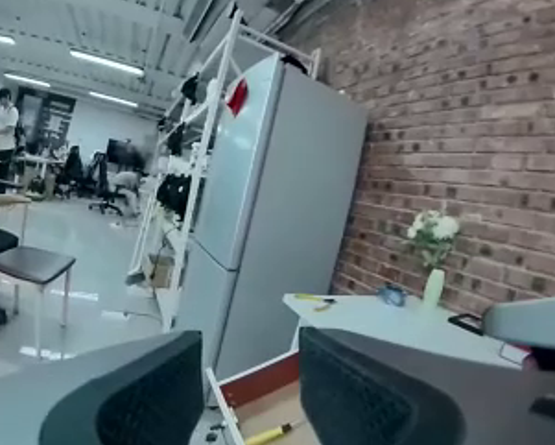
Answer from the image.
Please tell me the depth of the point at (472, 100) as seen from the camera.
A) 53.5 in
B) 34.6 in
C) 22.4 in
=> B
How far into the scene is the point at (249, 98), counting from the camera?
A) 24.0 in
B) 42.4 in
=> B
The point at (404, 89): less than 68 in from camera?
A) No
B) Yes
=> B
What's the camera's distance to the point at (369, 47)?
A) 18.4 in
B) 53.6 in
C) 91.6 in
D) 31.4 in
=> B
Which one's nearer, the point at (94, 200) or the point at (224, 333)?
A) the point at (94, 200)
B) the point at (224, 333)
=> B
